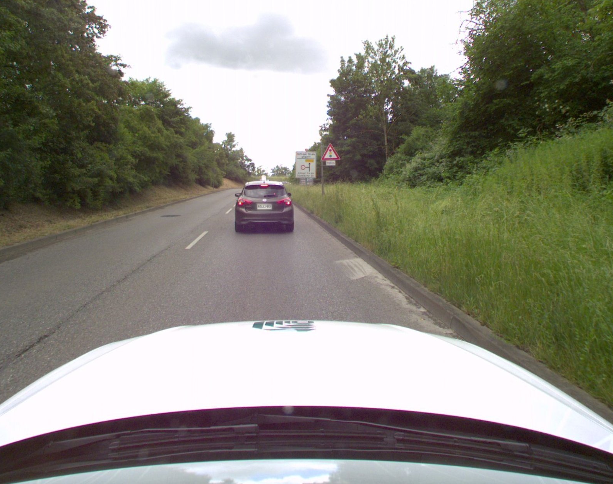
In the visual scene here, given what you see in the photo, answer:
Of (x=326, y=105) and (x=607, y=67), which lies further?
(x=326, y=105)

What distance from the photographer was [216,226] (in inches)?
490

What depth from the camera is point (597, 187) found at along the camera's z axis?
7197 mm

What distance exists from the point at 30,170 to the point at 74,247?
3.56 meters

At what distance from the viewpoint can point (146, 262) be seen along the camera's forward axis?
7099mm

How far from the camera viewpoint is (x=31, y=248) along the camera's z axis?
817 cm

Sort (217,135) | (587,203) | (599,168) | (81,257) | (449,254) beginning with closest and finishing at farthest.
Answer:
(449,254), (587,203), (81,257), (599,168), (217,135)

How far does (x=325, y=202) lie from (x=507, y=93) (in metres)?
10.3

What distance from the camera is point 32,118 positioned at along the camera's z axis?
9232mm

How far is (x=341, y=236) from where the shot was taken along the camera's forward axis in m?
9.60

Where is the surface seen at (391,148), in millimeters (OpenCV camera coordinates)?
(7855, -8715, 34993)

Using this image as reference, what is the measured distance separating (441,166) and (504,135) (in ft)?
10.3

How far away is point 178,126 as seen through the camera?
29244mm

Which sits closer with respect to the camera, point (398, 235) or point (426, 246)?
point (426, 246)

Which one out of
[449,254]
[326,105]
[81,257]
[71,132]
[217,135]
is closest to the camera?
[449,254]

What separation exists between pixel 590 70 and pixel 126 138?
2014 centimetres

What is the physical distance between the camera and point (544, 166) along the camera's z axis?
8.93m

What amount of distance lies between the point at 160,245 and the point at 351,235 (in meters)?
4.58

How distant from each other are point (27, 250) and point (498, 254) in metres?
9.06

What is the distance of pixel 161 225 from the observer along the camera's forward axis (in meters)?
12.3

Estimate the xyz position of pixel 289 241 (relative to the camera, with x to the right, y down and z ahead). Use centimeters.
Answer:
(-47, -5, 960)

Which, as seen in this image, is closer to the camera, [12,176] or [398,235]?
[398,235]

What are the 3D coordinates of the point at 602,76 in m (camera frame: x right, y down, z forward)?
(10.61, -5.92, 13.58)
